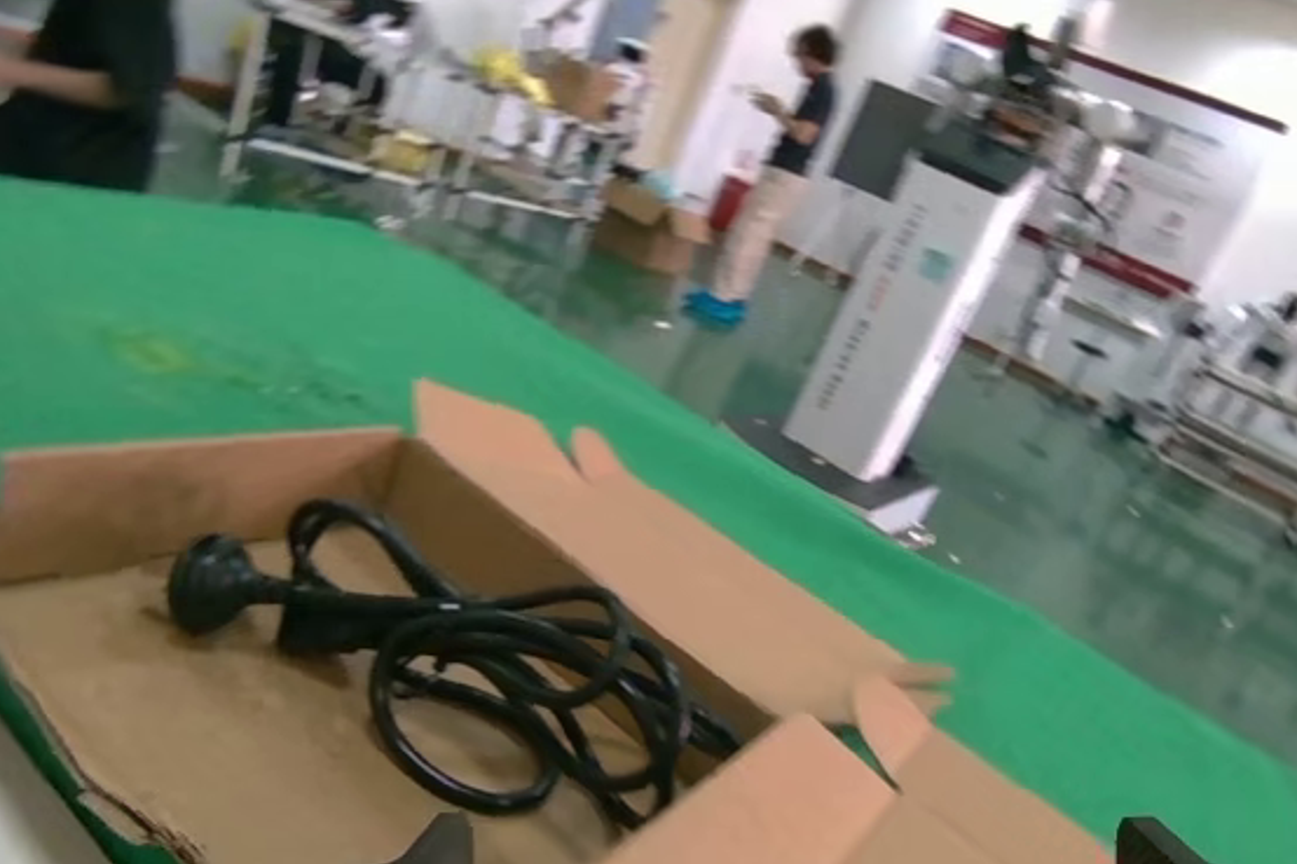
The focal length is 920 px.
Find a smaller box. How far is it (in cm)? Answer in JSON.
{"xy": [644, 230], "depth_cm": 549.4}
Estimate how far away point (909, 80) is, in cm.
681.8
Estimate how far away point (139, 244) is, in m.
0.675
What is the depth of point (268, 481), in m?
0.401
